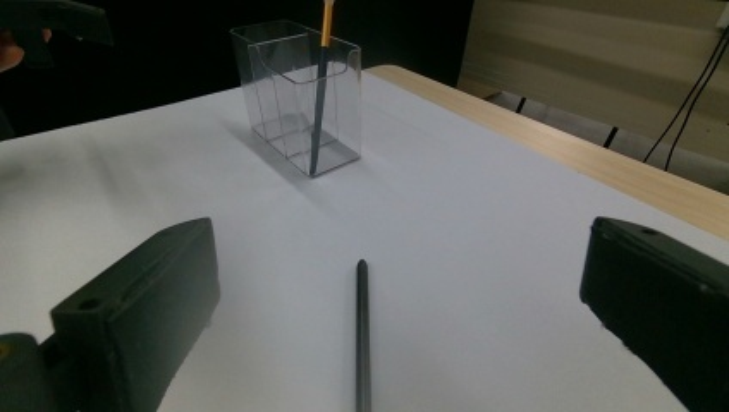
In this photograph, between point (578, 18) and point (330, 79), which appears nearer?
point (330, 79)

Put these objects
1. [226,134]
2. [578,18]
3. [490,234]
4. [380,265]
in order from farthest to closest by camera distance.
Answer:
[578,18], [226,134], [490,234], [380,265]

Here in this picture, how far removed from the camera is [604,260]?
3.13 inches

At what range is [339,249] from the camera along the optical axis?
0.846ft

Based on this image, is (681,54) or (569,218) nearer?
(569,218)

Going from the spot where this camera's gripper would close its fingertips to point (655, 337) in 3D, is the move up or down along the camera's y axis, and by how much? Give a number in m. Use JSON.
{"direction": "down", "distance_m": 0.018}

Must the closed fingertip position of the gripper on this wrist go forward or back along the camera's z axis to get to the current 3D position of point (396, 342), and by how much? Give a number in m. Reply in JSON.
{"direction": "forward", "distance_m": 0.089}

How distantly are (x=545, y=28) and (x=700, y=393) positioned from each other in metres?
1.465

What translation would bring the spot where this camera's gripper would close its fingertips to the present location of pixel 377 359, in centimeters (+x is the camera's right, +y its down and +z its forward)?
(-0.2, 7.4, 8.2)

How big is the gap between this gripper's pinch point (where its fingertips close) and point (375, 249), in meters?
0.147

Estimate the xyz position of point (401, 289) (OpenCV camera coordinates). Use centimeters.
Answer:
(2.3, 5.2, 23.0)

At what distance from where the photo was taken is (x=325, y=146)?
321 mm

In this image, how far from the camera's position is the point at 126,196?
309 mm

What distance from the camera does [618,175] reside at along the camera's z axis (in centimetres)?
34.9

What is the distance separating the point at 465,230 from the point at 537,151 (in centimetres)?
16.9

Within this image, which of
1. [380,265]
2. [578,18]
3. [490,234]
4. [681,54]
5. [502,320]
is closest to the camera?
[502,320]

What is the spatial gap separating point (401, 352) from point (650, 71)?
1335 mm

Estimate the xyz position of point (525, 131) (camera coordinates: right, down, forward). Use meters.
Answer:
(0.182, -0.084, 0.420)

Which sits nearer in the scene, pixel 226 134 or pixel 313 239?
pixel 313 239

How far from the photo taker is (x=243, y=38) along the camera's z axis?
315mm

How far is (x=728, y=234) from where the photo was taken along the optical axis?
0.285 meters

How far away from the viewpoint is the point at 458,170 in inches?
12.99

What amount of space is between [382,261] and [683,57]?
4.215 ft

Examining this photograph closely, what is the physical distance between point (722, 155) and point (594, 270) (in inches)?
56.36

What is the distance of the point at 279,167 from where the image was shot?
0.341 m

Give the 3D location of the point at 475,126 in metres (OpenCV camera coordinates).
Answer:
(0.118, -0.084, 0.394)

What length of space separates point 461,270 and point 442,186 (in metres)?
0.092
